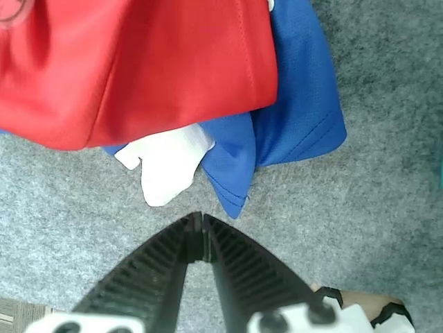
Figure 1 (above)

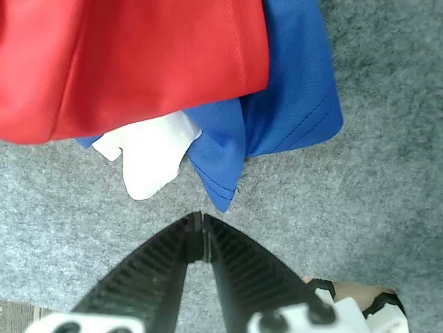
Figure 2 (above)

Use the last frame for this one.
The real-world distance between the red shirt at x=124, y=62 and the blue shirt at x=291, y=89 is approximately 8.7cm.
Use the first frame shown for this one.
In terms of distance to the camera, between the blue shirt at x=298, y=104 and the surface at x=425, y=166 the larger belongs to the surface at x=425, y=166.
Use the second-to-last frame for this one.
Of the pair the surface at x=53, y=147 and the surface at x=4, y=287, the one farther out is the surface at x=4, y=287.
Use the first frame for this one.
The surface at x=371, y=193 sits 22.3cm from the camera.
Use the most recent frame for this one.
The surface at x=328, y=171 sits 21.2cm from the camera.
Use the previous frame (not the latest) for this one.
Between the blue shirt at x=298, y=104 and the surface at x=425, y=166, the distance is 11.0cm.
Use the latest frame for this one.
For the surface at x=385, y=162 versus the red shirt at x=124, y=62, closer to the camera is the red shirt at x=124, y=62.
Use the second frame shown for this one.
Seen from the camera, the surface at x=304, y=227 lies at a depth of 22.4cm.
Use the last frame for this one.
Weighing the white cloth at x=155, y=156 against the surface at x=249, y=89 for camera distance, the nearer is the surface at x=249, y=89.
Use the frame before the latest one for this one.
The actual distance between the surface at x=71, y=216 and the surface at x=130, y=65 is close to 17.2cm.
